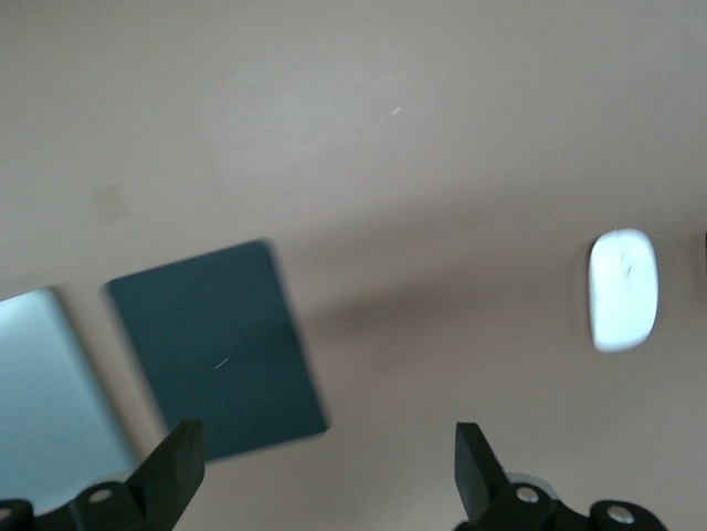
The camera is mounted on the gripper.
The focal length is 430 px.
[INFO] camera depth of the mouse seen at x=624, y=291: 403mm.
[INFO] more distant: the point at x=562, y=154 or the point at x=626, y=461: The point at x=626, y=461.
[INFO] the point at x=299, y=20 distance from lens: 352mm.
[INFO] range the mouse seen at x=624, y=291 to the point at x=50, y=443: 574mm.
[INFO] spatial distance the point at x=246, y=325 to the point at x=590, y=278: 331mm.
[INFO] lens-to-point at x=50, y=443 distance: 415mm.
